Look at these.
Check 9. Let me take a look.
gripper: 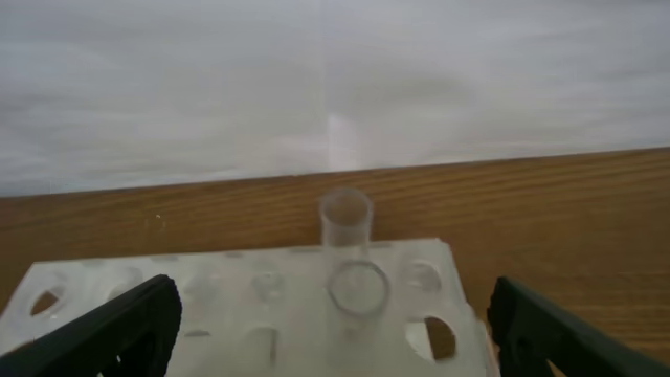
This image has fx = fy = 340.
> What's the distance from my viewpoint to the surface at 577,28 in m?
0.235 m
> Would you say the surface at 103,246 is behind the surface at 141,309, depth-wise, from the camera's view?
yes
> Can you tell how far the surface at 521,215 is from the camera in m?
0.274 m
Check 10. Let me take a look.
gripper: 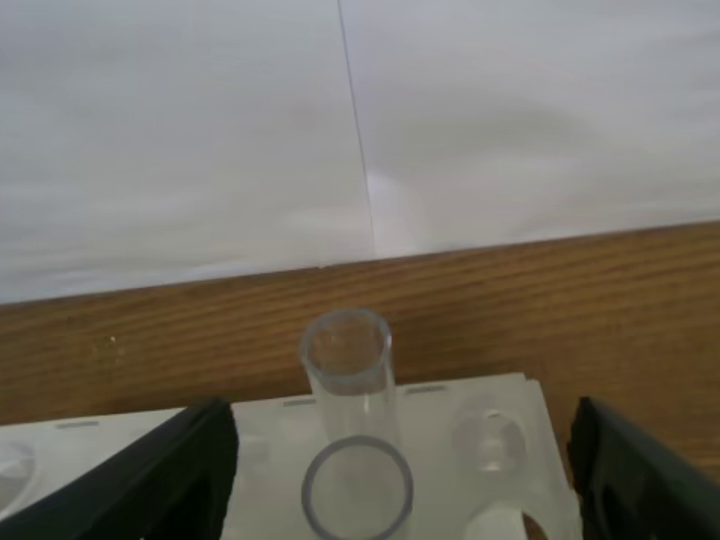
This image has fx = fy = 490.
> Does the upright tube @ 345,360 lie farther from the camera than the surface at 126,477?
yes
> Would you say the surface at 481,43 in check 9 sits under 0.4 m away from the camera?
yes
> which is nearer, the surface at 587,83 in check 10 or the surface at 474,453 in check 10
the surface at 474,453 in check 10
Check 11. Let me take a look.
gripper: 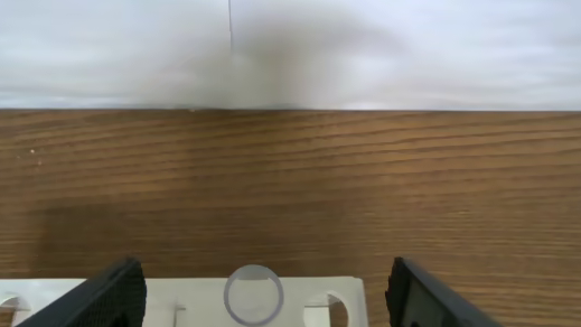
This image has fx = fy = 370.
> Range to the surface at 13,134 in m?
0.264 m
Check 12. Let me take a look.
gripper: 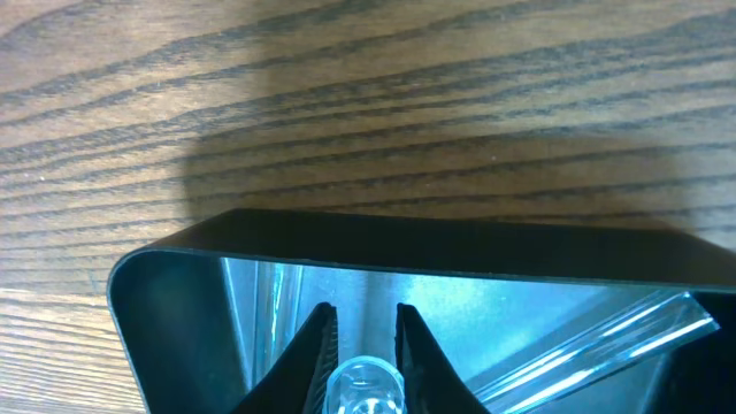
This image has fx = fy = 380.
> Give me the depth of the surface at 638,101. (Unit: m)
0.106 m
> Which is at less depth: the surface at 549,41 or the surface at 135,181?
the surface at 549,41
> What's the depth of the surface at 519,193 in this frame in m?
0.120 m
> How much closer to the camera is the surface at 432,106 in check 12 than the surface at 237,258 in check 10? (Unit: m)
0.184 m
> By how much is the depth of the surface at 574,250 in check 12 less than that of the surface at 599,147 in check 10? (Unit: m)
0.152 m
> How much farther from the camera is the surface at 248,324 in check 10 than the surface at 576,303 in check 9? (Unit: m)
0.057 m
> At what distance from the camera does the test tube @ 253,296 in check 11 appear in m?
0.142 m
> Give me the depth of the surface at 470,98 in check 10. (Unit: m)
0.229 m
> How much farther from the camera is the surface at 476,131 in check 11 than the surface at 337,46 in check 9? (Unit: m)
0.076 m
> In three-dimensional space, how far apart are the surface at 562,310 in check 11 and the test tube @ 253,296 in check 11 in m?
0.221 m
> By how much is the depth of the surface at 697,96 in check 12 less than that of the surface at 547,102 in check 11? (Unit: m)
0.214 m
